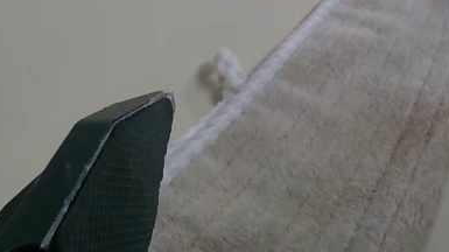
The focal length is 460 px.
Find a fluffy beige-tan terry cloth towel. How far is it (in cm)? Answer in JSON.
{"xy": [301, 193], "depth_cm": 19.0}
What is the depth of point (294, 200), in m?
0.187
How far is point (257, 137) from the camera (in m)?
0.212
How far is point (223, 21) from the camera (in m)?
0.286
